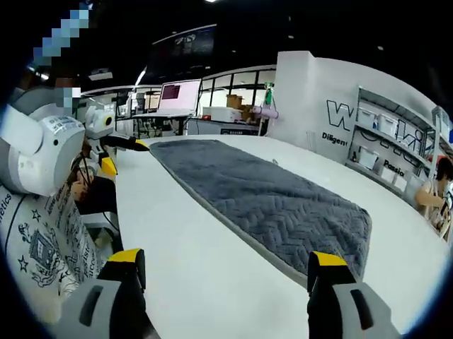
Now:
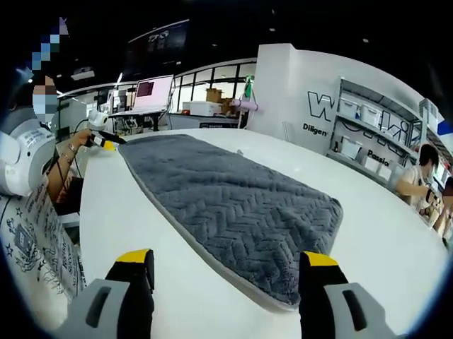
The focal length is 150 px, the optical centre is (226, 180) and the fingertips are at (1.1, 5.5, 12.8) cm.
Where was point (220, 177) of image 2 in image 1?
[268, 187]
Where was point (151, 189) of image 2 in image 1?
[203, 196]
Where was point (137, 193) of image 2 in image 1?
[185, 199]
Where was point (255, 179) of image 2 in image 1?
[300, 189]
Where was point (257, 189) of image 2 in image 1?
[302, 199]
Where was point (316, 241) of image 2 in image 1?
[358, 245]
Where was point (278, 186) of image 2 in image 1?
[319, 197]
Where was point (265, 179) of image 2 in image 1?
[306, 189]
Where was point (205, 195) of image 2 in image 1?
[260, 204]
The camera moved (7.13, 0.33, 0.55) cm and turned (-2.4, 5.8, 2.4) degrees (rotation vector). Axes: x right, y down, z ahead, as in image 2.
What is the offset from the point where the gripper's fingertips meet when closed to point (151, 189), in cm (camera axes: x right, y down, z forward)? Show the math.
Match in image 1: (203, 196)
Lens distortion: too large to triangulate
Estimated depth ≈ 24.8 cm
Right of the camera ≈ -13.8 cm
Down from the camera ≈ 1.6 cm
Offset = (right, down, depth) − fingertips = (-13.8, 1.6, 24.8) − (1.1, 5.5, 12.8) = (-14.9, -3.9, 12.0) cm
Between the fingers? no
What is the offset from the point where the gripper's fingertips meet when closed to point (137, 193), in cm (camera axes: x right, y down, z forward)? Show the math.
Match in image 1: (185, 199)
Lens distortion: too large to triangulate
Estimated depth ≈ 23.8 cm
Right of the camera ≈ -16.3 cm
Down from the camera ≈ 2.3 cm
Offset = (right, down, depth) − fingertips = (-16.3, 2.3, 23.8) − (1.1, 5.5, 12.8) = (-17.4, -3.2, 11.0) cm
Between the fingers? no
